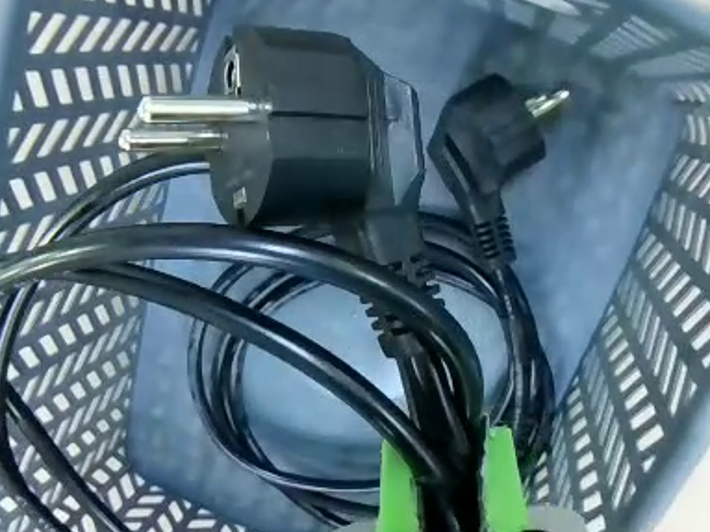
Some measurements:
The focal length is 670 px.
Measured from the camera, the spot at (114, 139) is 0.247 m away.
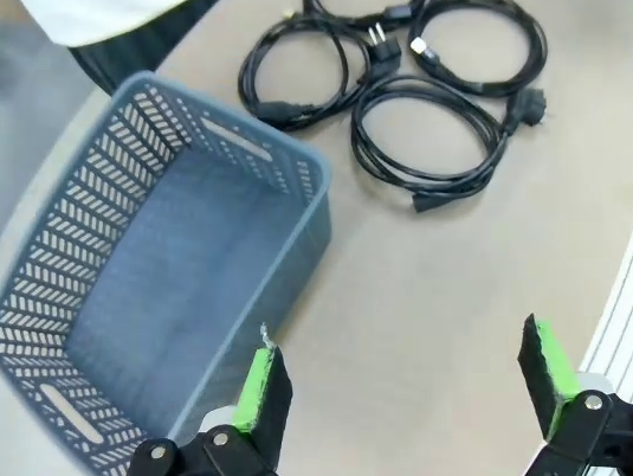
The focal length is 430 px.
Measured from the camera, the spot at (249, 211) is 0.434 m away.
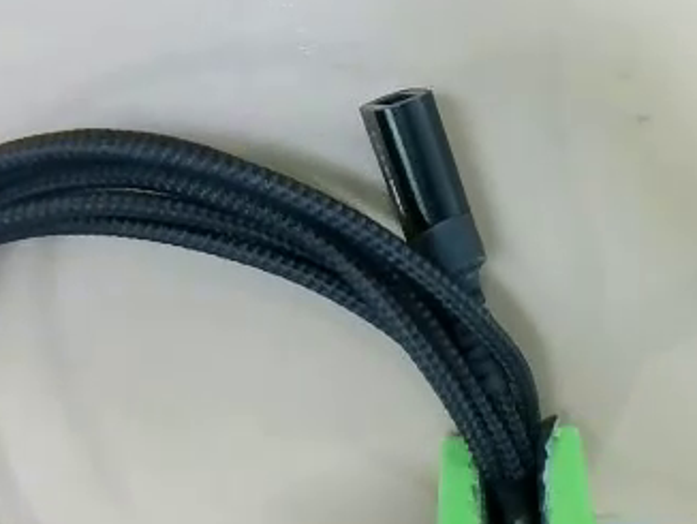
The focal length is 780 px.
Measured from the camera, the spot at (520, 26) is 0.128 m away.
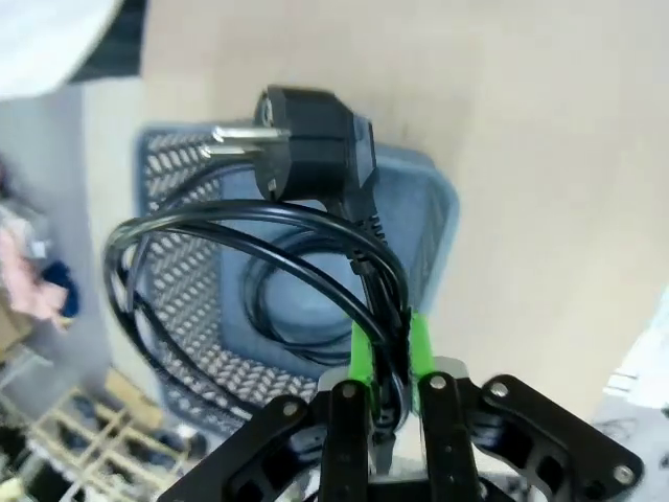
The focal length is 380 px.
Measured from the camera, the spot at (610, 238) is 0.295 m away.
